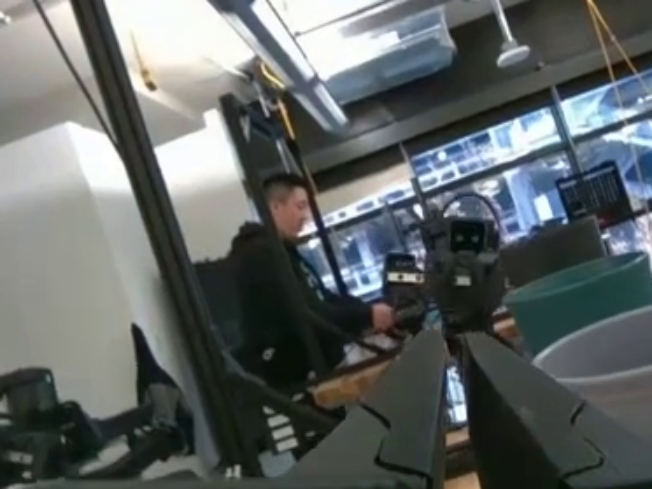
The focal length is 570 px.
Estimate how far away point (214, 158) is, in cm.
438.6
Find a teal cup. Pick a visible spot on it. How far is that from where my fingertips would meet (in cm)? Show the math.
Where the fingertips would meet: pixel (469, 354), depth ≈ 10.9 cm
Teal cup: pixel (600, 288), depth ≈ 27.5 cm
Ahead = object depth − fingertip depth = 27.5 − 10.9 = 16.6 cm
Right of the fingertips ≈ 7.9 cm
Down from the fingertips ≈ -0.3 cm
Total distance = √(ahead² + right² + down²) = √(16.6² + 7.9² + (-0.3)²) = 18.4 cm
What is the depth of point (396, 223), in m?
5.114
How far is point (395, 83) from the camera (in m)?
4.906
